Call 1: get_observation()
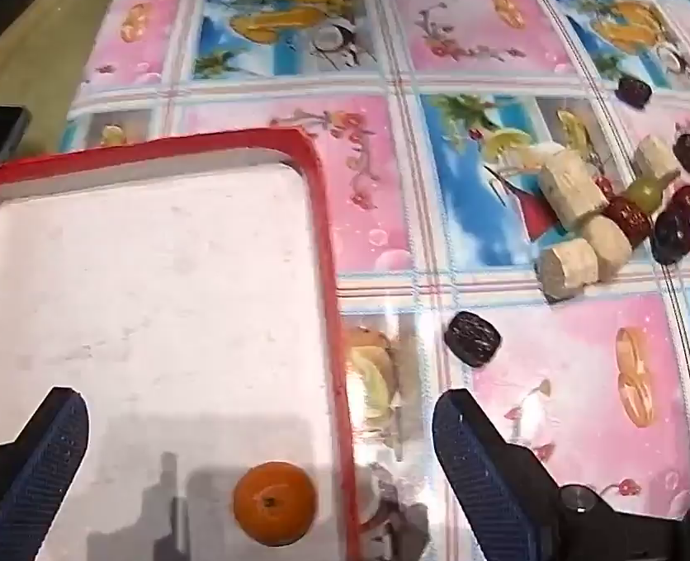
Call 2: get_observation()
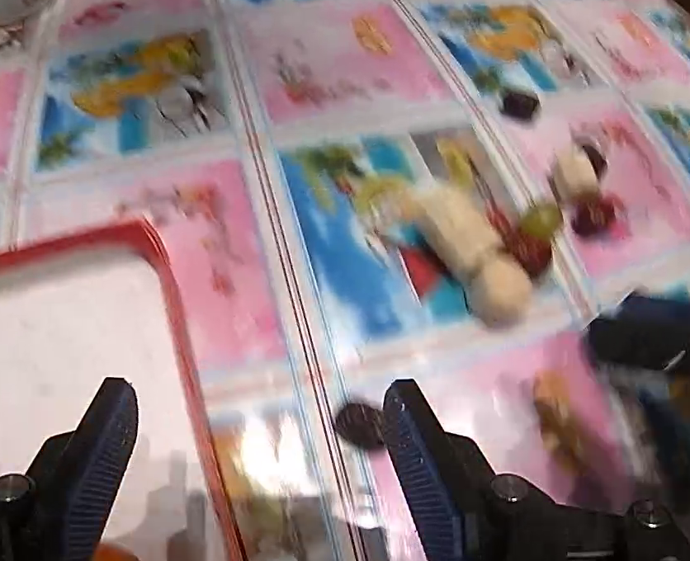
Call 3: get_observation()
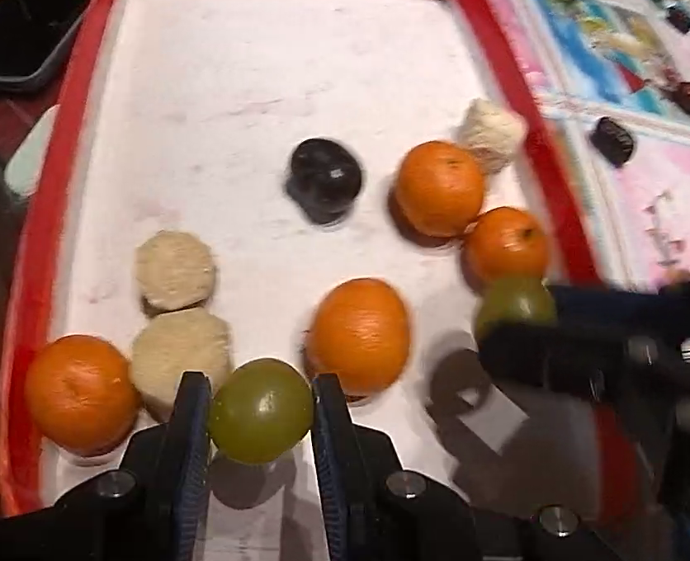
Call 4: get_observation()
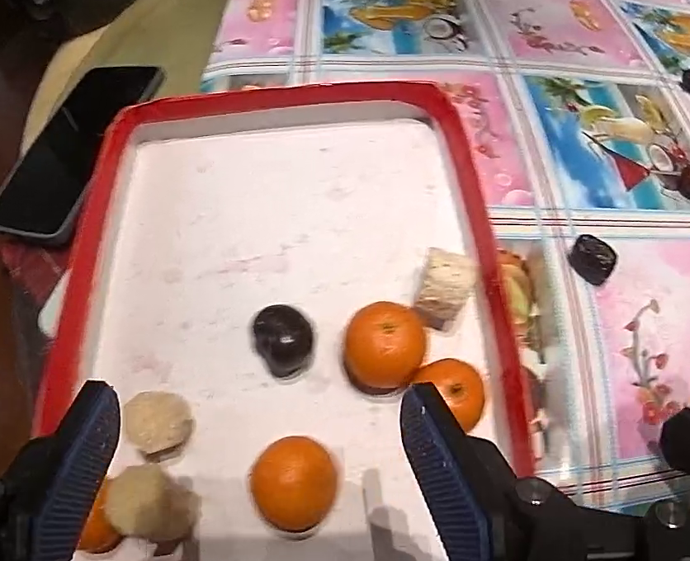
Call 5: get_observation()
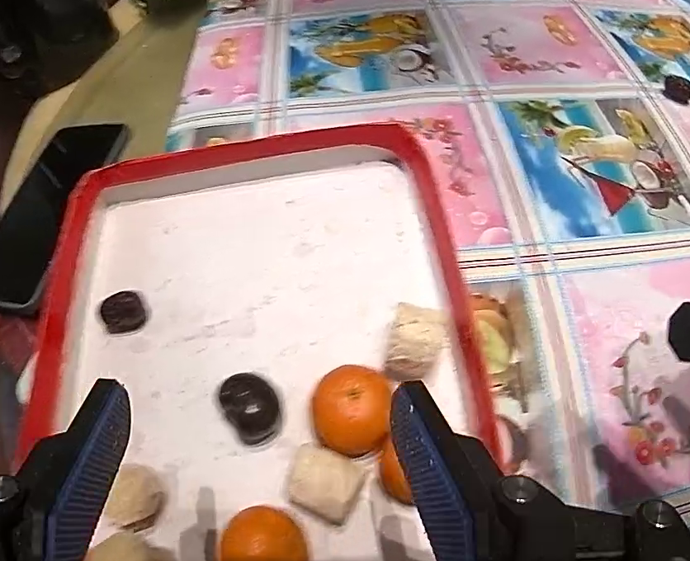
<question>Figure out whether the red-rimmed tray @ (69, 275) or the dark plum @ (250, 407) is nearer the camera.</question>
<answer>The dark plum.</answer>
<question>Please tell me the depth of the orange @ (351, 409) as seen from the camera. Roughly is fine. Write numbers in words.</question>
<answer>Nineteen centimetres.</answer>
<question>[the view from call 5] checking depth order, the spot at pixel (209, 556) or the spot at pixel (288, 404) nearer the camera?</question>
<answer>The spot at pixel (209, 556).</answer>
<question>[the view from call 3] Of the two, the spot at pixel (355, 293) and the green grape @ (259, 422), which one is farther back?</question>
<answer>The spot at pixel (355, 293).</answer>
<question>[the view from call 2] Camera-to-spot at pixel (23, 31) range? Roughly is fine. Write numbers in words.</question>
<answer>Thirty-four centimetres.</answer>
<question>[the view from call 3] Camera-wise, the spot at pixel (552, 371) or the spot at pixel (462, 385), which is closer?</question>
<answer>The spot at pixel (552, 371).</answer>
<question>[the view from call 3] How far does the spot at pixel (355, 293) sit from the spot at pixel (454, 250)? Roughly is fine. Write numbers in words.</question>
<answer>Six centimetres.</answer>
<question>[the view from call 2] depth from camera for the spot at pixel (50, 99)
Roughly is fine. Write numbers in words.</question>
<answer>Thirty centimetres.</answer>
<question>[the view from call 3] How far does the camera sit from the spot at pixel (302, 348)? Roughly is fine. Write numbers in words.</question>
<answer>Eighteen centimetres.</answer>
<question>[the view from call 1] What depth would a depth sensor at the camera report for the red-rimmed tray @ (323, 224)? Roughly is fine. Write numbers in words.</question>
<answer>Twenty-four centimetres.</answer>
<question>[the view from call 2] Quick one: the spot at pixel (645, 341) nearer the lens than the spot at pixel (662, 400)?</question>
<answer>Yes.</answer>
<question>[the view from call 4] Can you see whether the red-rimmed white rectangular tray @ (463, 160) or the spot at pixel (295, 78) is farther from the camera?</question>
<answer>The spot at pixel (295, 78).</answer>
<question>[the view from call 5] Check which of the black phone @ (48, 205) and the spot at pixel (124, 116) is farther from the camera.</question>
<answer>The spot at pixel (124, 116).</answer>
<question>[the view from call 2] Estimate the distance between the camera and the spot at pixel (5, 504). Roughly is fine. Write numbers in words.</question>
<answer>Six centimetres.</answer>
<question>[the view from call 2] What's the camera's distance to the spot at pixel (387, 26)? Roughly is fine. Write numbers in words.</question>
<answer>Thirty-six centimetres.</answer>
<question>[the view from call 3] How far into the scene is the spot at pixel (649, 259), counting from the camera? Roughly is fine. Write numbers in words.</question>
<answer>Twenty-two centimetres.</answer>
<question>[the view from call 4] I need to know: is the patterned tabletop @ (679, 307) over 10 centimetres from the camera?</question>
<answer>Yes.</answer>
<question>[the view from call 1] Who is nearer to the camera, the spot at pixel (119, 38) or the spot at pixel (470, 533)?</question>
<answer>The spot at pixel (470, 533).</answer>
